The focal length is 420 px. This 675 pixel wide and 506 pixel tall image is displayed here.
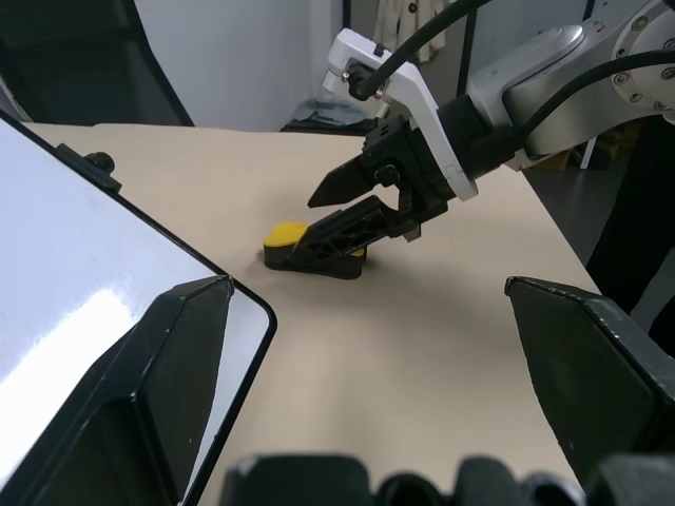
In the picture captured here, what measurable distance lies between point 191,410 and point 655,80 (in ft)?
0.817

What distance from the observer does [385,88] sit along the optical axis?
216 mm

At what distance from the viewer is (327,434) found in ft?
0.653

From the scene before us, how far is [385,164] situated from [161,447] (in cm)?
22.1

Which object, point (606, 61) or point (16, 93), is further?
point (16, 93)

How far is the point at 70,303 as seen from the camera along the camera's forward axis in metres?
0.143

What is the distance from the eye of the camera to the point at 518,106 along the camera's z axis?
8.79 inches

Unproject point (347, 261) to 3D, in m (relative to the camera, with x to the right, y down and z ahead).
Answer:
(0.008, 0.005, 0.297)

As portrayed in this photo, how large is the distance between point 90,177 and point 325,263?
0.161m

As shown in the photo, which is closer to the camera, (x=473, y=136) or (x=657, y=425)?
(x=657, y=425)

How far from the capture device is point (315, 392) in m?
0.219

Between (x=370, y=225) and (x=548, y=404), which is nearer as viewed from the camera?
(x=548, y=404)

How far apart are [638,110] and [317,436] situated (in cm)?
23.3

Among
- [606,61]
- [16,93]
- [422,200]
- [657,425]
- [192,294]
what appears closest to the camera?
[657,425]

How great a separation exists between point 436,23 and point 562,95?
0.076 metres

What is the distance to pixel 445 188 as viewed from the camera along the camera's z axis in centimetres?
25.3

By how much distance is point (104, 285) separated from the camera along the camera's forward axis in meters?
0.155

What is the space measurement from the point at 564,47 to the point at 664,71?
0.047 meters

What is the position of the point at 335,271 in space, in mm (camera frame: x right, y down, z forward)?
(0, 12, 300)

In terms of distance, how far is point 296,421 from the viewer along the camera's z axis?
204 millimetres

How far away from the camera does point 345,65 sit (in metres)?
0.215

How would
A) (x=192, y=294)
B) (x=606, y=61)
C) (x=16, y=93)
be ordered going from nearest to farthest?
(x=192, y=294) → (x=606, y=61) → (x=16, y=93)

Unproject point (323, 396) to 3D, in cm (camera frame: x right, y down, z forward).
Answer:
(-0.7, 7.5, 21.8)
